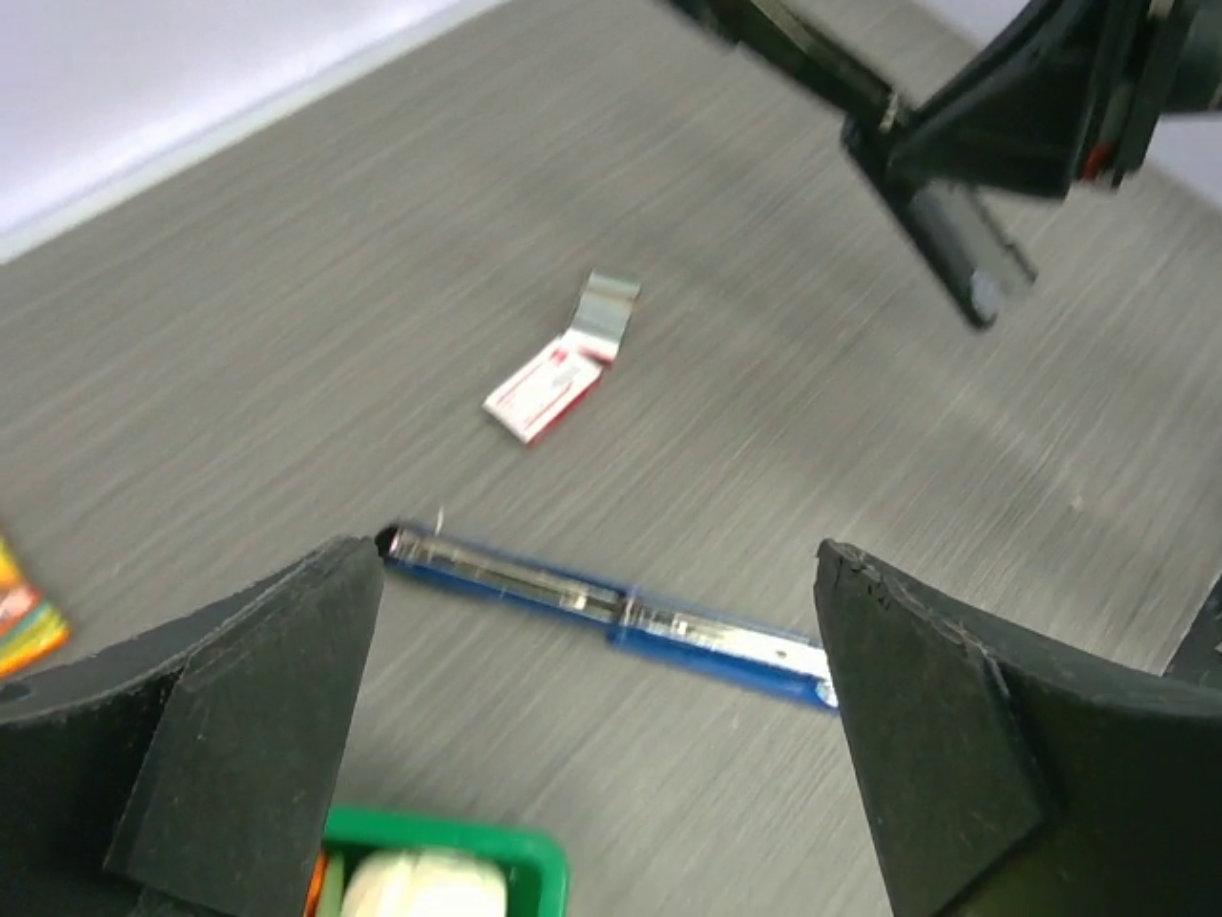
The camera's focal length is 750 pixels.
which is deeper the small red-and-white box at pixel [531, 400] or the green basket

The small red-and-white box.

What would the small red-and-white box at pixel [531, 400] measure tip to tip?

0.070 meters.

